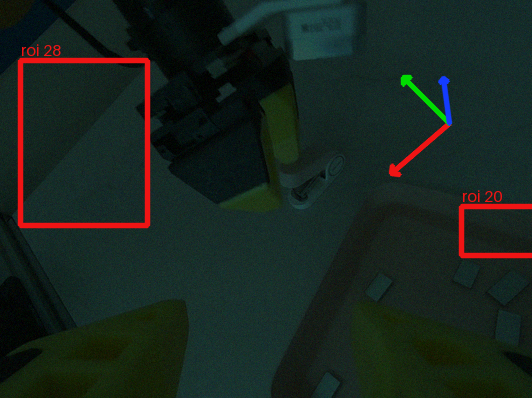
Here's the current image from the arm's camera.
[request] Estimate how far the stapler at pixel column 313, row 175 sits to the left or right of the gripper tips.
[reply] 4.3 centimeters right
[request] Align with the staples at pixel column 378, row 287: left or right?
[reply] right
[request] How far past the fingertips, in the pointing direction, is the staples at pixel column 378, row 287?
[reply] 12.2 centimeters
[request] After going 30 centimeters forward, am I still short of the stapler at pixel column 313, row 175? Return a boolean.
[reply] false
